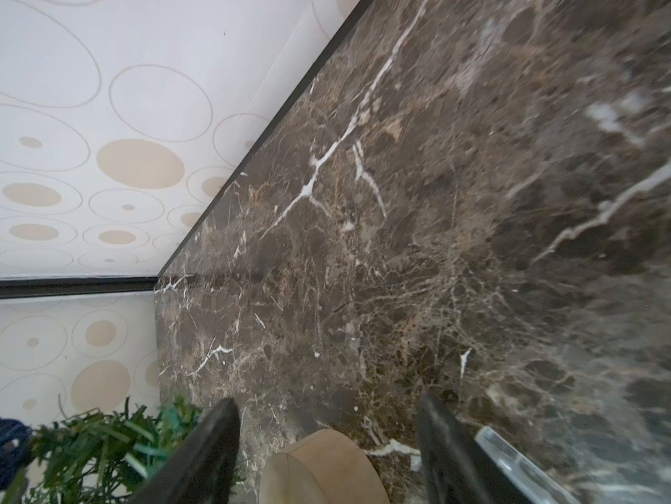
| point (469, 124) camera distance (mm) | 176 |
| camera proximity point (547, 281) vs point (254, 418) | point (547, 281) |
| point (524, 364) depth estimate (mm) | 153 |
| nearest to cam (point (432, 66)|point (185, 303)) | point (432, 66) |
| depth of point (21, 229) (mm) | 440 |
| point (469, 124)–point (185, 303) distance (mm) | 529 |
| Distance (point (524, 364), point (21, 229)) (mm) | 681 |
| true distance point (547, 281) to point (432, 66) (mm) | 147 |
